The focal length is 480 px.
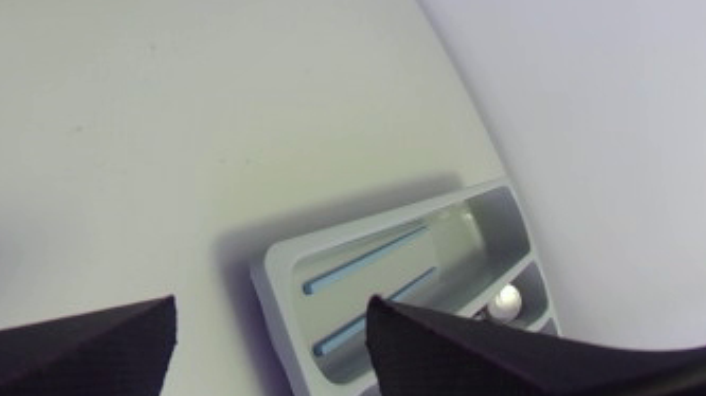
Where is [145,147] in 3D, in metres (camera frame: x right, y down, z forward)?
(-0.108, -0.027, 0.235)

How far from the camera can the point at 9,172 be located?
0.558 ft

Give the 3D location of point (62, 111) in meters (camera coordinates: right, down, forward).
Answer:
(-0.140, -0.042, 0.201)

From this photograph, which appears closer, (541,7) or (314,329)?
(314,329)

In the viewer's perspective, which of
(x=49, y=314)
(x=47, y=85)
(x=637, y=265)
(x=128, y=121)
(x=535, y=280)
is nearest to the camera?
(x=49, y=314)

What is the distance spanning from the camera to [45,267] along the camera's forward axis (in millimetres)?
171

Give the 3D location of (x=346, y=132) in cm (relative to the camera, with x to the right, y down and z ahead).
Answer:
(-0.5, -5.4, 39.7)

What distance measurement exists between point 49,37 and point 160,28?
79 mm

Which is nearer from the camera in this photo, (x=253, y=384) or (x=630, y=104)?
(x=253, y=384)

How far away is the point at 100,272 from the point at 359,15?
1.371 feet

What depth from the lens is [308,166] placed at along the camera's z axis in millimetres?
339

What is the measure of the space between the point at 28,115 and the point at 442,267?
35.7 cm

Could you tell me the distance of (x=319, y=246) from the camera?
0.259 metres

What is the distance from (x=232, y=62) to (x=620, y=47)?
0.568 metres

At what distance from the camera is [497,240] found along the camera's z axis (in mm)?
511

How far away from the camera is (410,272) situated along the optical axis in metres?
0.393

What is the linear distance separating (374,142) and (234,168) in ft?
0.564

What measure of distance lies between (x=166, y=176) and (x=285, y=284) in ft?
0.277

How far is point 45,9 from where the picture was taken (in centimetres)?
20.8

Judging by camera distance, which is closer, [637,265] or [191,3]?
[191,3]

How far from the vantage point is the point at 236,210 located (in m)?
0.271

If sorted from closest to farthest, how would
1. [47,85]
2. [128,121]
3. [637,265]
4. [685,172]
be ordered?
[47,85], [128,121], [685,172], [637,265]

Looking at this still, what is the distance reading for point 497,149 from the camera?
0.734m
